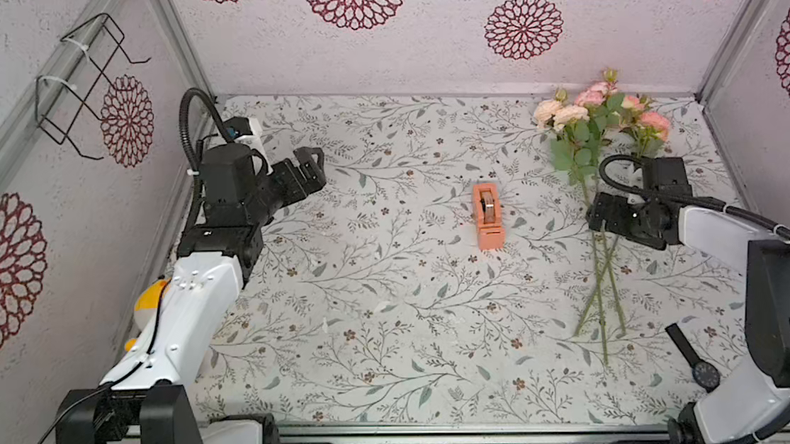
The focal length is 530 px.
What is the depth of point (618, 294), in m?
0.93
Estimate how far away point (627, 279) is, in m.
0.95
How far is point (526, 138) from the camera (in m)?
1.17
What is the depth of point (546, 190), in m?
1.08
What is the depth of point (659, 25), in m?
1.15
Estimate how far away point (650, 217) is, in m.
0.76
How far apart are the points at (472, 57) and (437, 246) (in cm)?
46.0
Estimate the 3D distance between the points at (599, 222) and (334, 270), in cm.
48.2
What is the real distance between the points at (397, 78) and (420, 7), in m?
0.20
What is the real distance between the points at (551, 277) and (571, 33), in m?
0.54
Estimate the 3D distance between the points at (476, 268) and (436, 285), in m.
0.08
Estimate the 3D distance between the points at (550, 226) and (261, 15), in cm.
73.6
